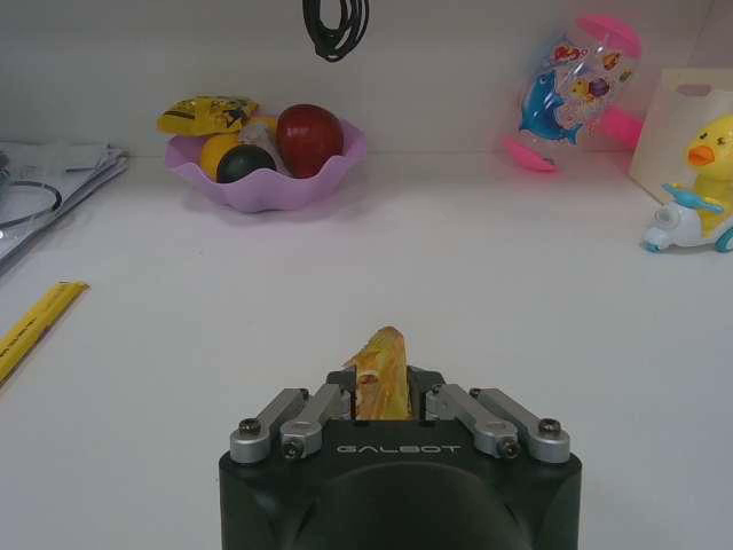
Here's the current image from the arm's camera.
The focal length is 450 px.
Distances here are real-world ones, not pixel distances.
Measure the straight-line distance from the spot at (171, 418) to the spot at (414, 234). A rough figure will do.
Answer: about 263 mm
Report the point-to-point distance between the spot at (335, 360) and the spot at (645, 156). A rough figure will do.
Answer: about 441 mm
In the actual world, the spot at (241, 20) is how far from the spot at (725, 171)? A rough figure will do.
Answer: about 501 mm
What's the depth of the spot at (414, 234) in this frame? A rough figure will do.
Answer: about 424 mm
Which is closer: the spot at (403, 284), the spot at (645, 156)?
Answer: the spot at (403, 284)
